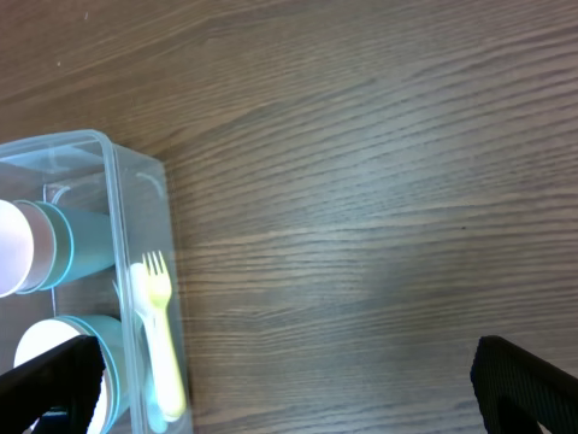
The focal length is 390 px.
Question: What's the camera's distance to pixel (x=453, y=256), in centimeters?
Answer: Maybe 32.8 centimeters.

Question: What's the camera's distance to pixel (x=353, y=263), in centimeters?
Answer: Maybe 34.9 centimeters.

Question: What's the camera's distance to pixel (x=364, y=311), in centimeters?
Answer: Maybe 34.6 centimeters.

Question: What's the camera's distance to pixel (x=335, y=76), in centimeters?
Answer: Maybe 35.5 centimeters.

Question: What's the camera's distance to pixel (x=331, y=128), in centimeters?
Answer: Maybe 35.6 centimeters.

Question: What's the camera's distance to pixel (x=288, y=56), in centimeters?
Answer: Maybe 36.7 centimeters.

